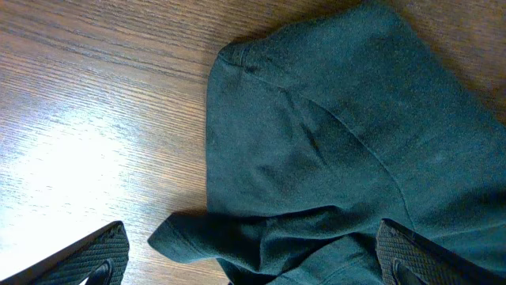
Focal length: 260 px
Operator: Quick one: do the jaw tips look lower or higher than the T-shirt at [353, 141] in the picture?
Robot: Lower
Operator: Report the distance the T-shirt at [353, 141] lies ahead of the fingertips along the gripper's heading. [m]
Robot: 0.084 meters
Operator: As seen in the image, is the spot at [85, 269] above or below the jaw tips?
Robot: Below
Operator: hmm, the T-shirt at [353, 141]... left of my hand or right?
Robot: Right
